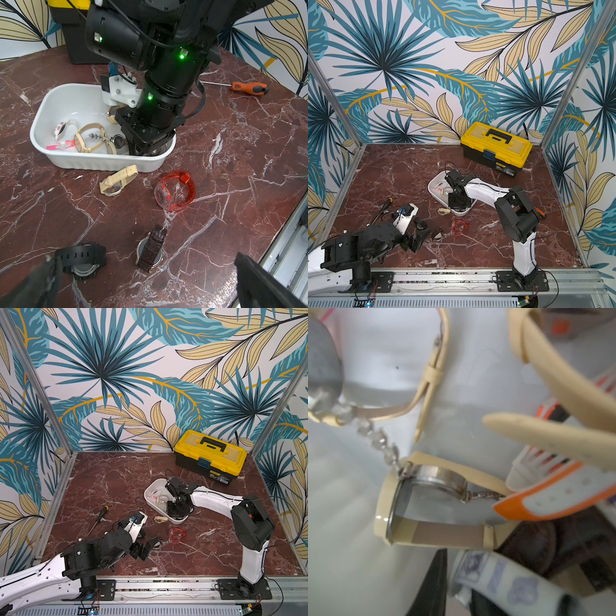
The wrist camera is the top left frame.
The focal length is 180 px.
(1) How far is the red watch at (175, 190) from the end effector fingertips?
Solution: 10.0 in.
(2) Determine whether the beige watch at (117, 181) is positioned to the right of the gripper in the frame. Answer yes or no.
Solution: No.
(3) how much further does the gripper need to advance to be level with the beige watch at (117, 181)
Solution: 7.6 in.
